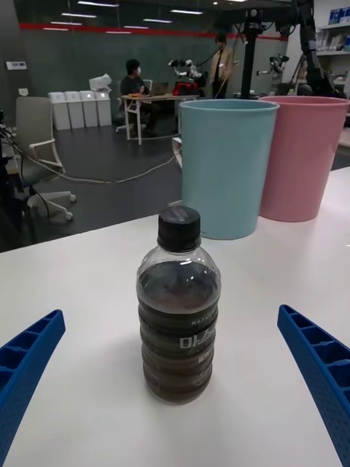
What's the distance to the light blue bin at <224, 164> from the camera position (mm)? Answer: About 449 millimeters.
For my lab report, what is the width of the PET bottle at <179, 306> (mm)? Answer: Approximately 61 millimeters.
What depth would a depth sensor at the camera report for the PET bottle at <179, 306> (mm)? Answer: Approximately 205 millimeters.
